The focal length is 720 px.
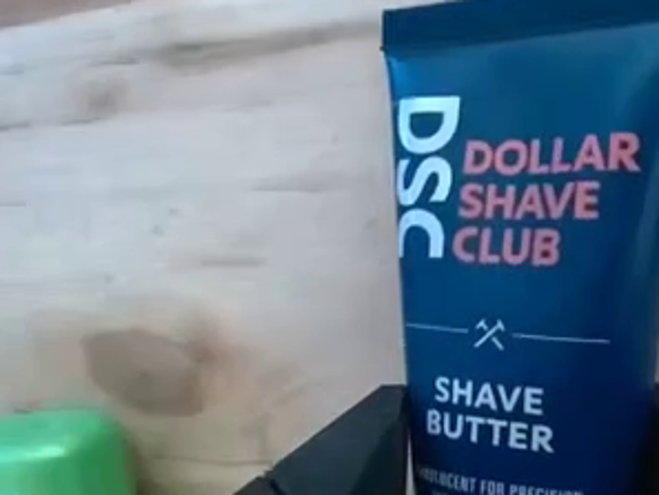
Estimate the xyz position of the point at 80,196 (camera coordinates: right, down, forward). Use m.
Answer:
(-0.046, -0.009, 0.146)

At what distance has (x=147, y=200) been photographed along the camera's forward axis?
14.0 centimetres

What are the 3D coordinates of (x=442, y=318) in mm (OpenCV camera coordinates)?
(15, 9, 94)

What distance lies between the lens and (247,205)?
131 millimetres

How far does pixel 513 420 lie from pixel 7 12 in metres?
0.118

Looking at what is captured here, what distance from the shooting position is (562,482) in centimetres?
8.9

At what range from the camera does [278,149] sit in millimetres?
127

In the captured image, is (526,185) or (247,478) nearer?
(526,185)

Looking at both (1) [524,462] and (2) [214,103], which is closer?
(1) [524,462]

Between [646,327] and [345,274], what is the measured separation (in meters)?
0.055

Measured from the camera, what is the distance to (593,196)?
0.271 feet

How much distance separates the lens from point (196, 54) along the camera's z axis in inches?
5.13

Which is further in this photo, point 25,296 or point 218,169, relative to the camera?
point 25,296

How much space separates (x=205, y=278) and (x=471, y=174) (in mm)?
64

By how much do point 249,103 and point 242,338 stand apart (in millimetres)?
42

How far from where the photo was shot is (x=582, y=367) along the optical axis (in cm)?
8.6

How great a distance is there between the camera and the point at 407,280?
3.86 inches

